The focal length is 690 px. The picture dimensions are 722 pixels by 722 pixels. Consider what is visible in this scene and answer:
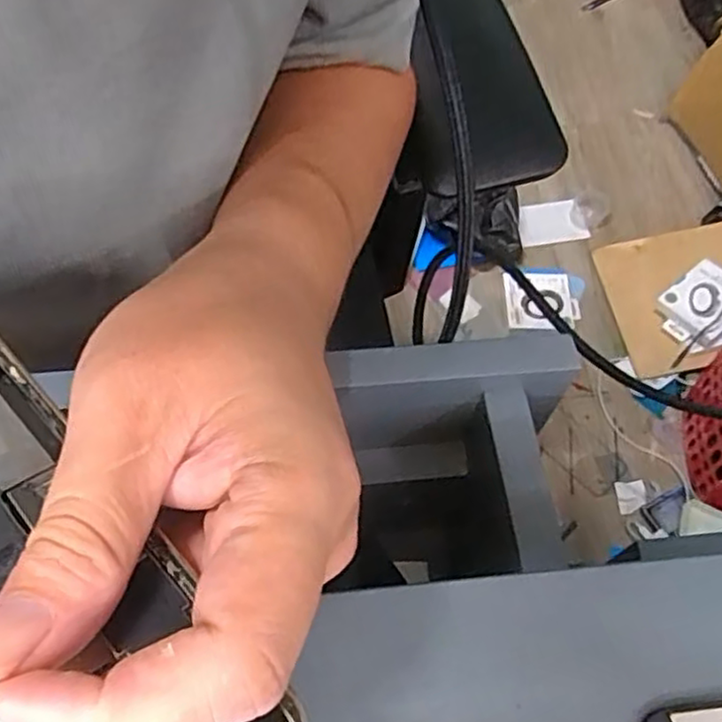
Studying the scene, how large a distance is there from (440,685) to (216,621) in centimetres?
8.2

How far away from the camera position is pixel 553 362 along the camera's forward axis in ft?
0.923

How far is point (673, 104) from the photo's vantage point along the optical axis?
1.401 m

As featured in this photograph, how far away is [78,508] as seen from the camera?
138 mm

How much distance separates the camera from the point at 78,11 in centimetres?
21.1

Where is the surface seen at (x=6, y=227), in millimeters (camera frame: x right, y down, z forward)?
(-122, -42, 244)

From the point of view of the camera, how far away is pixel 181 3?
0.756 ft

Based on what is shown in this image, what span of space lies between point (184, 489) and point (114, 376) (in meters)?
0.030

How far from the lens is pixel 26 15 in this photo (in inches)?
8.02

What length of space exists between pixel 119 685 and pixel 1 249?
190 millimetres

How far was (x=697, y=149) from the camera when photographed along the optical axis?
129.6 centimetres

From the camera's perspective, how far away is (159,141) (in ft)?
0.831

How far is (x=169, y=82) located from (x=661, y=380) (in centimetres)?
99.4

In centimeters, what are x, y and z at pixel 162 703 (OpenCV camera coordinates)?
(-3.4, 5.9, 10.7)

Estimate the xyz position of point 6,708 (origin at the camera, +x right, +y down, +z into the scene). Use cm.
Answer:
(-6.1, 6.1, 10.8)

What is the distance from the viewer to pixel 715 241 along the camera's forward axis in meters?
1.193
